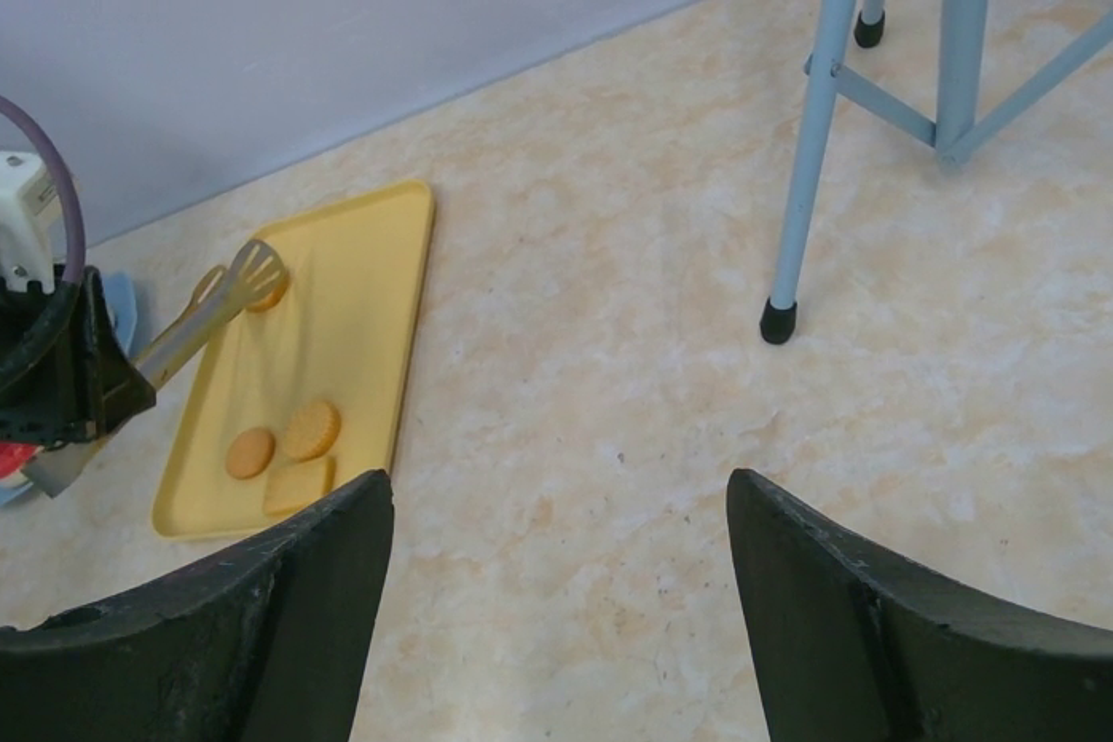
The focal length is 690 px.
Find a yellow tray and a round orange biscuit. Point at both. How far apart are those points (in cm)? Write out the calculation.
Yellow tray: at (326, 347), depth ≈ 55.7 cm
Round orange biscuit: at (316, 422), depth ≈ 50.6 cm
Difference in the image plane ≈ 5.9 cm
Depth difference = 55.7 - 50.6 = 5.1 cm
Straight-line distance = √(difference in the image plane² + depth difference²) = √(5.9² + 5.1²) = 7.8 cm
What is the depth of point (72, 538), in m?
0.577
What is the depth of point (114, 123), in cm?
70.3
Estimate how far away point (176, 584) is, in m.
0.084
